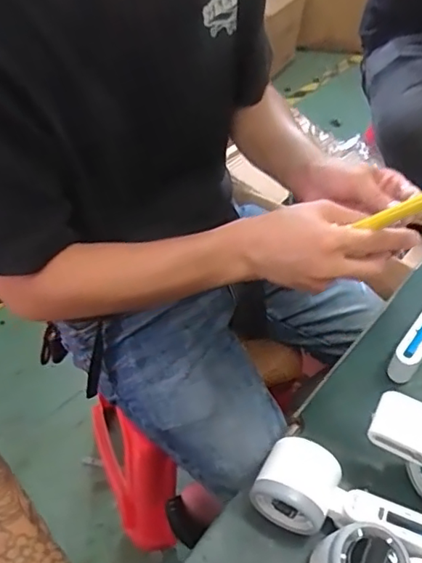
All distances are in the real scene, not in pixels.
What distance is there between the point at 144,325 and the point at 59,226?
23.4 centimetres

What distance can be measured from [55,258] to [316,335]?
463 millimetres

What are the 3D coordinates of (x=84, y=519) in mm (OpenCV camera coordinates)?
(-274, 519, 1179)

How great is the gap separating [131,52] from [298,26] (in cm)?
216.6

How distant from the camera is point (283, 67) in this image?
251.3 cm

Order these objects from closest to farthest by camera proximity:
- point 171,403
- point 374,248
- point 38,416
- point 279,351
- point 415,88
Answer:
1. point 374,248
2. point 171,403
3. point 279,351
4. point 415,88
5. point 38,416

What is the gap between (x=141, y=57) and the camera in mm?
552

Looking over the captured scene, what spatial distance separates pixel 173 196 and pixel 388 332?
0.381 metres

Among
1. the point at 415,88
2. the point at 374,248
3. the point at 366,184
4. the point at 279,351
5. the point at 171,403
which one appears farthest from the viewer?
the point at 415,88

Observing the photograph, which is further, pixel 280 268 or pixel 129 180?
pixel 129 180

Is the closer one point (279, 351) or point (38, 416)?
point (279, 351)

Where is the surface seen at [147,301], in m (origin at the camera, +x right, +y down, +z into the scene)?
(-0.063, 0.021, 0.557)

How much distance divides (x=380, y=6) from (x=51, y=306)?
1.064m

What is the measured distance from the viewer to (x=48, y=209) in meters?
0.488

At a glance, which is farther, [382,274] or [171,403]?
[382,274]

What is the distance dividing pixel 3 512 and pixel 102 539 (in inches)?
33.12

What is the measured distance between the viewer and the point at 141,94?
608 mm

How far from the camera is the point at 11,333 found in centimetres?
146.5

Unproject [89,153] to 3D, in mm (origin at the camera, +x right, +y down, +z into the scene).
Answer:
(-140, -147, 663)

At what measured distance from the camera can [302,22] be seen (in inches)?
95.45

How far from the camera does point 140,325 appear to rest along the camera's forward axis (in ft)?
2.381

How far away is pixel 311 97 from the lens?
7.780 feet

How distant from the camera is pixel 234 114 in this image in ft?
2.364
